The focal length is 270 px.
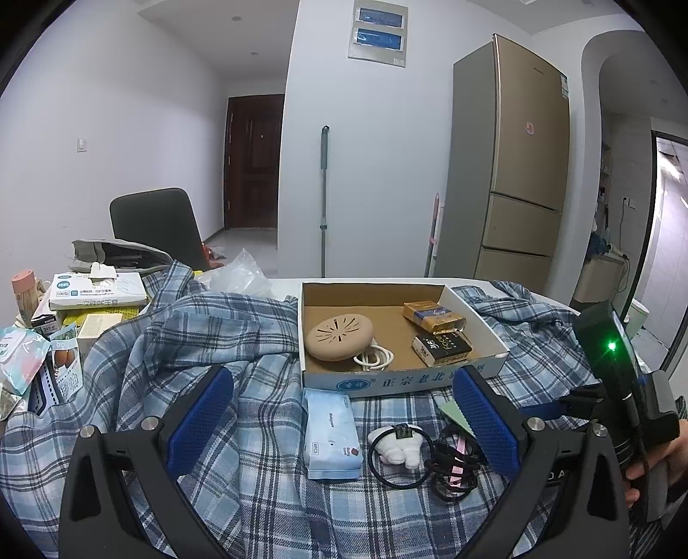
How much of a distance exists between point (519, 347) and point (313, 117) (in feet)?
4.498

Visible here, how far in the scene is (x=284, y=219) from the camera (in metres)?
1.388

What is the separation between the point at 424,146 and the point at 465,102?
1.206 feet

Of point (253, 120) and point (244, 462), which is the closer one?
point (244, 462)

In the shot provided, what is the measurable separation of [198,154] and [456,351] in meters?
3.446

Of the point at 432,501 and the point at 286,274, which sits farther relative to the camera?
the point at 286,274

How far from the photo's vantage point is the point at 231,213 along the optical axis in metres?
3.777

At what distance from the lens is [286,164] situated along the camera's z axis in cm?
126.6

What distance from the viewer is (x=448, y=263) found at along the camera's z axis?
1.408 meters

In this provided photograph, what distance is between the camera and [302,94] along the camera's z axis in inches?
43.67

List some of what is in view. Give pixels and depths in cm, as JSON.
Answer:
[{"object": "fridge", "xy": [508, 172], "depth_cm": 90.1}, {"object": "tray", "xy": [387, 383], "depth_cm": 24.4}, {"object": "tissue pack", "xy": [331, 430], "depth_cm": 18.4}, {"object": "chair", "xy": [155, 224], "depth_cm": 72.3}, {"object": "plush", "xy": [398, 447], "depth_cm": 17.8}]

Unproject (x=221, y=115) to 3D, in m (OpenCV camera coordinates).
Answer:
(-1.786, -2.560, 2.944)

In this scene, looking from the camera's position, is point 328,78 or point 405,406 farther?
point 328,78

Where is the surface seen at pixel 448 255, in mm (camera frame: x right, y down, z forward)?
(593, -199, 1410)

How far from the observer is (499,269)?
1.097 m

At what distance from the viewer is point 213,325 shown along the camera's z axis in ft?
0.877

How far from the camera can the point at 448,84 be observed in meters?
1.112

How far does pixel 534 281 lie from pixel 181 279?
4.904 ft
